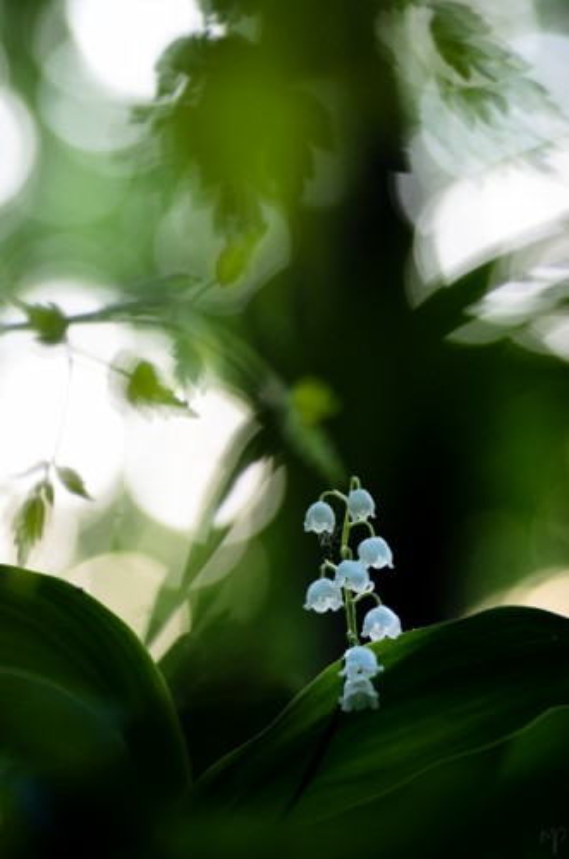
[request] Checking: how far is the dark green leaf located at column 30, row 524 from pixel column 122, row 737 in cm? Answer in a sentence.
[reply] The segment joining the dark green leaf located at column 30, row 524 and pixel column 122, row 737 has a length of 7.3 centimeters.
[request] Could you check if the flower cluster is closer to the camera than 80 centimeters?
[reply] Yep.
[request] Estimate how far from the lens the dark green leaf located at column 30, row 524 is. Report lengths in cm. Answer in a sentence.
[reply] The depth at the dark green leaf located at column 30, row 524 is 45.6 centimeters.
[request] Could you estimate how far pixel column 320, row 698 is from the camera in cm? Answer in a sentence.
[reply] Pixel column 320, row 698 is at a depth of 45.2 centimeters.
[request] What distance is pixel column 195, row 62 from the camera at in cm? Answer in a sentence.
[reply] The distance between the lens and pixel column 195, row 62 is 47.2 centimeters.
